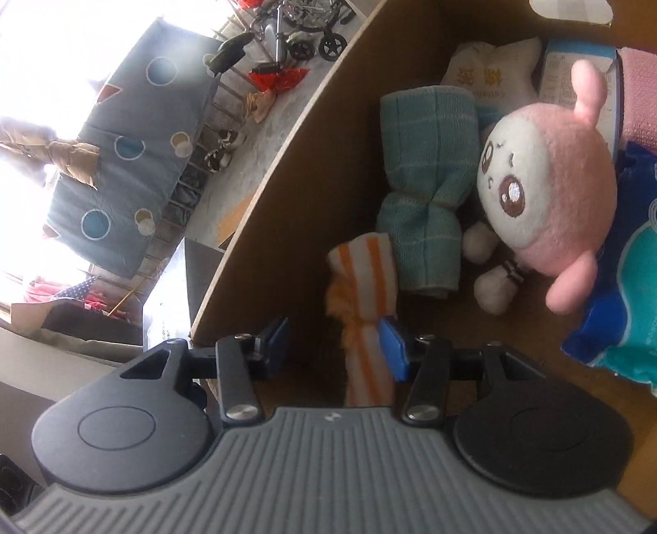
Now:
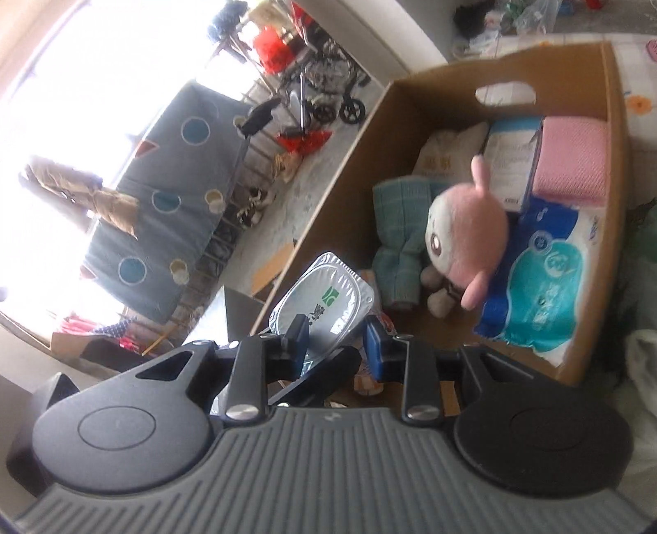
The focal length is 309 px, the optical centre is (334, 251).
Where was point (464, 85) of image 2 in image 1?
out of view
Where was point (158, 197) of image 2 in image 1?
[121, 144]
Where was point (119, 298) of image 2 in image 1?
[84, 255]
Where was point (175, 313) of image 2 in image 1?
[142, 266]
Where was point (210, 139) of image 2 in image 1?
[177, 79]
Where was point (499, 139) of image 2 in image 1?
[562, 60]
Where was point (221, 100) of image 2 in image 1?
[190, 38]
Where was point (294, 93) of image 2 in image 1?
[269, 26]
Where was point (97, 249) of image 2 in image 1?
[58, 206]
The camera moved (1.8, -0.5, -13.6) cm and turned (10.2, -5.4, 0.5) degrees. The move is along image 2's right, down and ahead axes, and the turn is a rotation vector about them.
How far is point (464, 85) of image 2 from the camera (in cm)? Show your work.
In image 1: out of view, so can't triangulate
Depth by eye ≈ 31.6 cm
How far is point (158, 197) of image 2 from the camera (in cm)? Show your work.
In image 1: (121, 144)
Lens distortion: too large to triangulate
Depth by eye ≈ 197.7 cm
